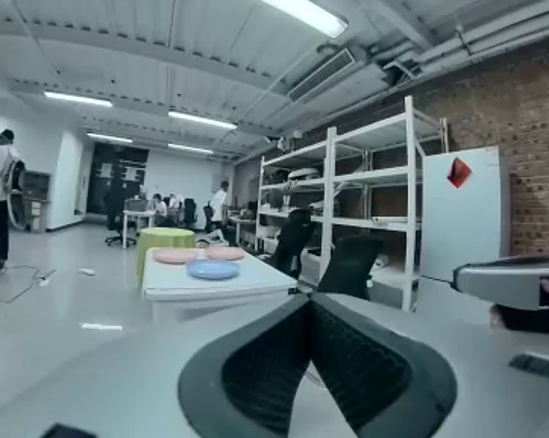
(1) How far is the blue plate @ x=214, y=270 from me, looking through this camera? Answer in a sentence.
Solution: The depth of the blue plate @ x=214, y=270 is 1.07 meters.
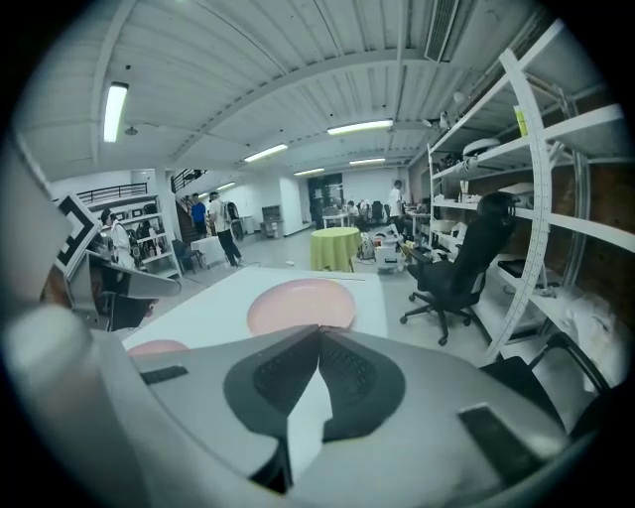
(2) How far is the pink plate @ x=300, y=305 from me, looking through this camera? Answer in a sentence.
Solution: The depth of the pink plate @ x=300, y=305 is 0.38 meters.
